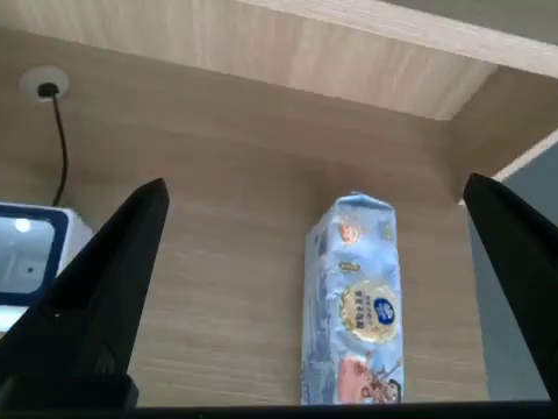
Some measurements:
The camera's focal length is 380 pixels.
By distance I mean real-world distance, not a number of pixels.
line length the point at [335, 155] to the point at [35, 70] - 40 cm
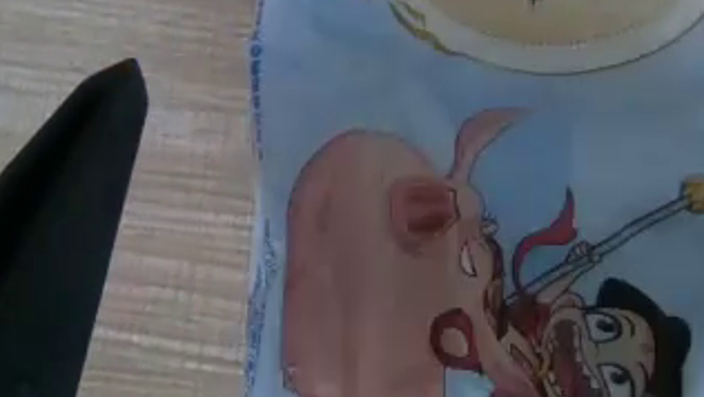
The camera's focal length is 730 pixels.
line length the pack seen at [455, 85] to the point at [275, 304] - 4 cm
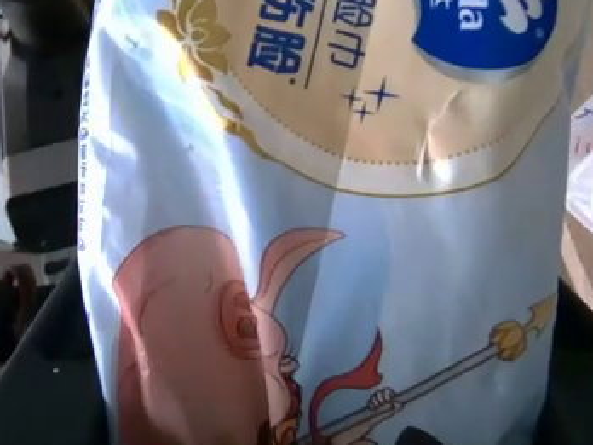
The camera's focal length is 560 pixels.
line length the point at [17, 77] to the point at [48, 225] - 17 cm
